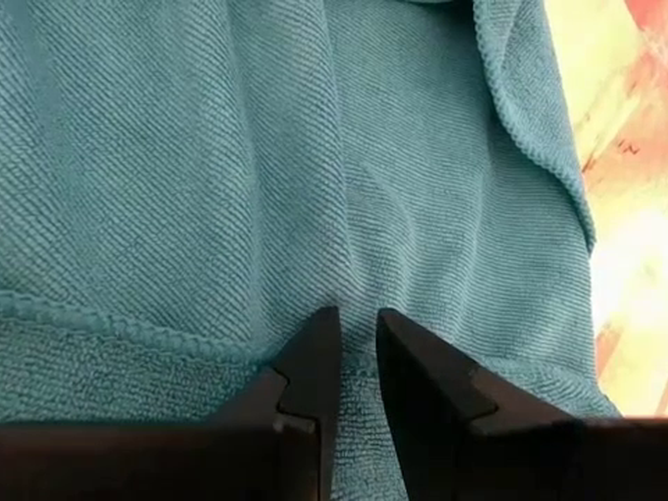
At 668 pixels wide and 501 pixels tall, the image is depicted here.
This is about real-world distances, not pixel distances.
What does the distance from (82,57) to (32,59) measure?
1.0cm

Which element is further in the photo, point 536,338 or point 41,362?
point 536,338

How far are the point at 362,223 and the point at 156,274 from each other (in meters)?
0.056

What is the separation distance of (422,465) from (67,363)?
73 millimetres

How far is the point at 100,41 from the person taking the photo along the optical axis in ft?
0.337

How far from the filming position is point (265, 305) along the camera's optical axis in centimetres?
11.3

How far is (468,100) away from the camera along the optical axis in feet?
0.534

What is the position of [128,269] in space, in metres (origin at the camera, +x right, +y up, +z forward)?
(-0.046, -0.004, 0.099)

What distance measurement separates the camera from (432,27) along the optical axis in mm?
157

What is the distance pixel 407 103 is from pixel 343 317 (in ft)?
0.251

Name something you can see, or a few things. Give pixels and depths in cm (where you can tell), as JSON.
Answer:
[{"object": "stitched hem", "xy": [81, 313], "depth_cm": 9.3}, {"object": "cloth", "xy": [347, 334]}]

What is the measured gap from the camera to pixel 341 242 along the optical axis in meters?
0.117

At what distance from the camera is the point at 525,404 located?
0.207 feet

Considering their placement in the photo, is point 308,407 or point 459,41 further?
point 459,41

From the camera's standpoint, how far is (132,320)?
9.7cm

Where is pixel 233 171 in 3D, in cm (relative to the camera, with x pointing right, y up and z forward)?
(-2.5, 1.9, 11.1)

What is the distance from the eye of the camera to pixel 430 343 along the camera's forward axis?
8.5cm

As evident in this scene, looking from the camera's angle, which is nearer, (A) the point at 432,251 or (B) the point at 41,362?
(B) the point at 41,362
